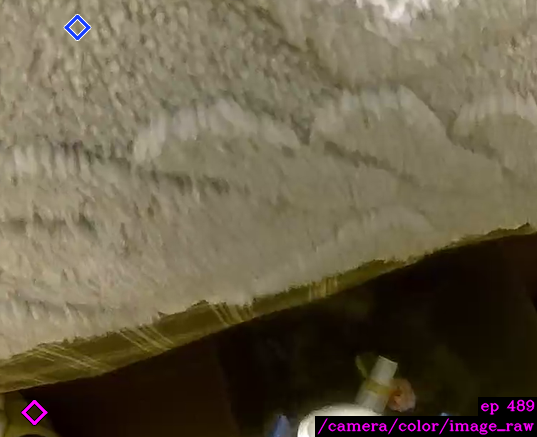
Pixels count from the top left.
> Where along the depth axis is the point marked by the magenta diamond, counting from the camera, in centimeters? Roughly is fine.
37cm
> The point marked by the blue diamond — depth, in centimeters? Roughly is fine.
6cm
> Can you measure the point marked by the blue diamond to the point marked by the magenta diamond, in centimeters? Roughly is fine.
44cm
